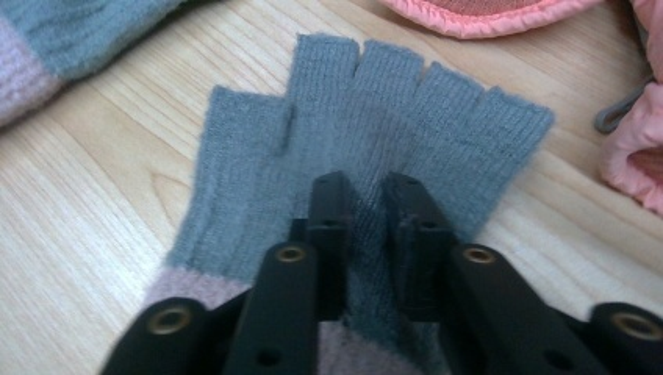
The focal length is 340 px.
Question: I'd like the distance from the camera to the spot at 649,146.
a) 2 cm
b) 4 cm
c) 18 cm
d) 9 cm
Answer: d

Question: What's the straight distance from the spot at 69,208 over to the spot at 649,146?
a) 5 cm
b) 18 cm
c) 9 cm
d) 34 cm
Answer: b

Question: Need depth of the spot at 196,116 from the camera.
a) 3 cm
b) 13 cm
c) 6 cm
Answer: b

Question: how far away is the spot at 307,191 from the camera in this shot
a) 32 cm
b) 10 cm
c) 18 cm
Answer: b

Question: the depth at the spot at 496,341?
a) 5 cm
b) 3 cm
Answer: a

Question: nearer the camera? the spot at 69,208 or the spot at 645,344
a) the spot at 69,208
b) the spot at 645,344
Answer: b

